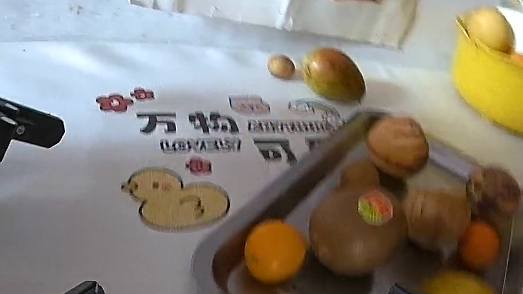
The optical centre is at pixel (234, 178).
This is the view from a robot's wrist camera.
(1) how far is the lemon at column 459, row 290 from the camera along each axis (x forward, y left, z up)? give three numbers in centimeters.
Solution: (20.1, -11.1, -5.6)
(2) Tell me the coordinates of the kiwi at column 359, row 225 in the camera's frame of reference, where the axes are x forward, y left, z up, in centimeters.
Solution: (23.8, -6.3, -2.4)
